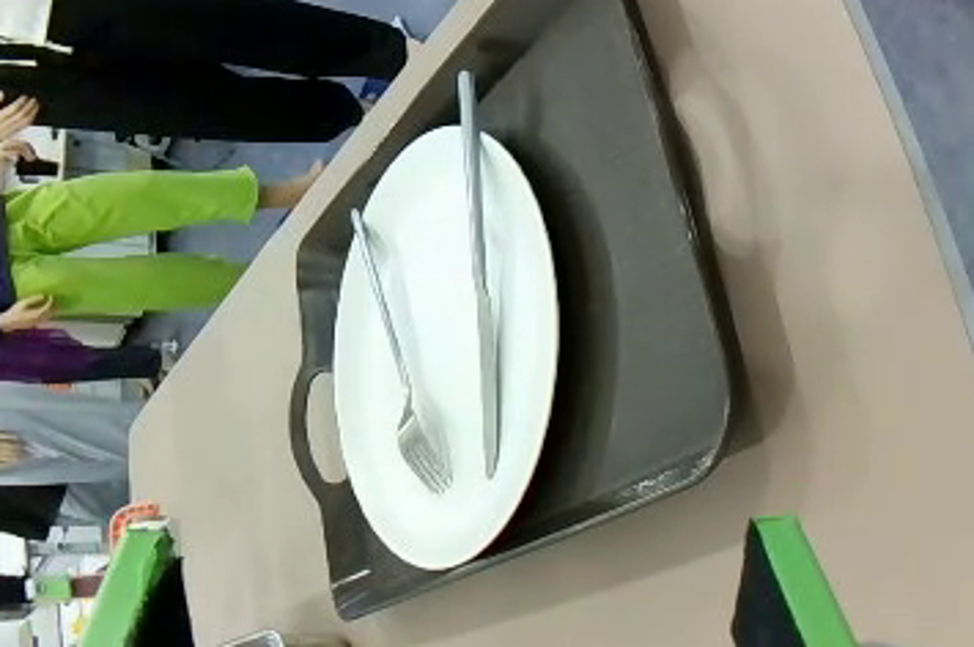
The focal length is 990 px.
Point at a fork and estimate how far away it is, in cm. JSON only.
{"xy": [418, 450], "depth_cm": 59.7}
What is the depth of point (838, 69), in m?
0.374
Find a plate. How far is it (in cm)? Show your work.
Location: (412, 212)
Edges: (430, 569), (460, 145)
Size in the image = √((460 − 430)² + (569 − 145)²) = 425 px
Physical size ≈ 24.9 cm
Distance = focal length × physical size / size in the image = 990 × 24.9 / 425 = 58.0 cm
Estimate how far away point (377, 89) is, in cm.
256.2
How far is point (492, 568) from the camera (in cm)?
54.7
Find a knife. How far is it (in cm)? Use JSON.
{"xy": [467, 83], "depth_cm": 53.9}
